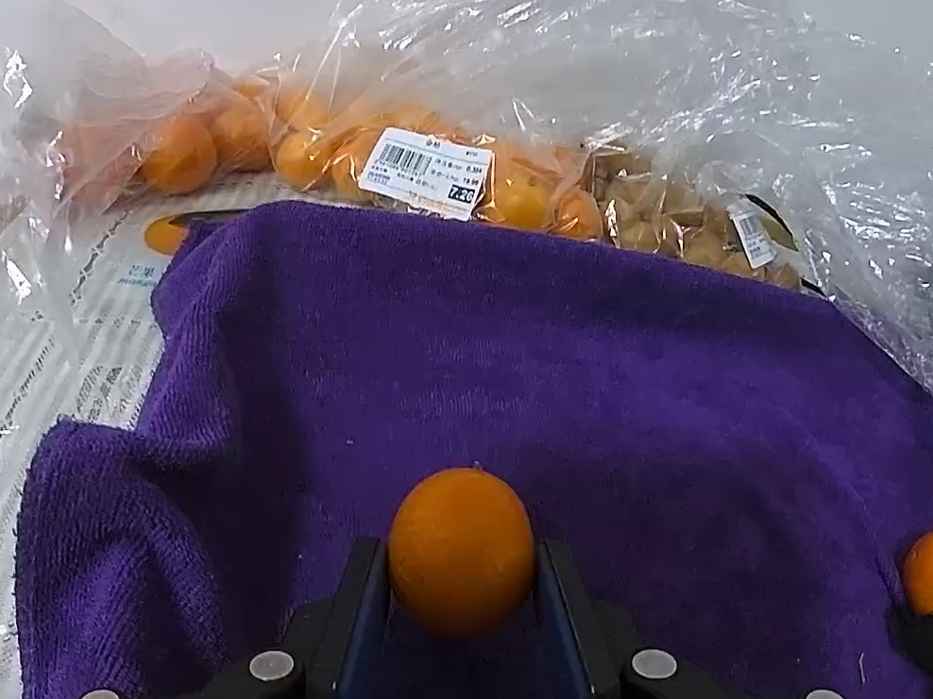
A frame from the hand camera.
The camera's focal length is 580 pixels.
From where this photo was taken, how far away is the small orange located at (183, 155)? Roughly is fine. That's 9 inches.
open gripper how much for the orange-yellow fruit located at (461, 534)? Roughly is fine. I'd estimate 1 inch.
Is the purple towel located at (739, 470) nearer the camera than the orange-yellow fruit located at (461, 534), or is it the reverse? The orange-yellow fruit is nearer the lens.
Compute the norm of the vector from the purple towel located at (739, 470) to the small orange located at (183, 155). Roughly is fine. About 11 inches.
